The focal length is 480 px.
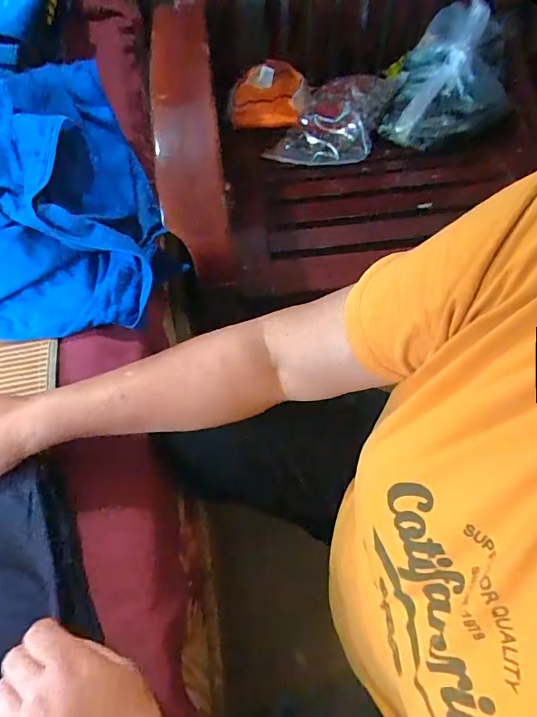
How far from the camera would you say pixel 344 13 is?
91.8 centimetres

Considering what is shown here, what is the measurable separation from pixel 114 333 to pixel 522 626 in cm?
44.5

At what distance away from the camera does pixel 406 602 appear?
312 mm

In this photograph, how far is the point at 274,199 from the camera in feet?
2.468

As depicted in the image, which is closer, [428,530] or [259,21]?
[428,530]

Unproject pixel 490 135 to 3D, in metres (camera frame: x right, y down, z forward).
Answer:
(0.357, -0.358, 0.776)

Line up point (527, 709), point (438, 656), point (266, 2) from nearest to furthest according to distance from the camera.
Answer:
point (527, 709) < point (438, 656) < point (266, 2)

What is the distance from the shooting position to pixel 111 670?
1.122 feet

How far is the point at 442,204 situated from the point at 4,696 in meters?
0.760

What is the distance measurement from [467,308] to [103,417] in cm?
30.4

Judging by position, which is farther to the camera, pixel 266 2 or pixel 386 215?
pixel 266 2

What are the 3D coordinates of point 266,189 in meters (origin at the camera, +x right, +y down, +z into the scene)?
(-0.003, -0.271, 0.771)

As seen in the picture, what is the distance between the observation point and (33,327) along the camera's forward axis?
1.753ft

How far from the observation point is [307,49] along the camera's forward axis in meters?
1.006

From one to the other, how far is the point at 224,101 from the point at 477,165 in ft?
1.456

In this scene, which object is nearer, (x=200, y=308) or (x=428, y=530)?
(x=428, y=530)

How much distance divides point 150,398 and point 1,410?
0.432ft

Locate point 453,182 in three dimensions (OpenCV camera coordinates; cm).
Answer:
(28.7, -27.3, 75.1)

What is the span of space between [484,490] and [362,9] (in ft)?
3.290

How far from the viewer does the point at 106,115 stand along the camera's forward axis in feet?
1.865

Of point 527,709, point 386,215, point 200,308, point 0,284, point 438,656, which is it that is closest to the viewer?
point 527,709

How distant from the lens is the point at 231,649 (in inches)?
29.35

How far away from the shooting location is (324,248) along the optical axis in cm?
72.3
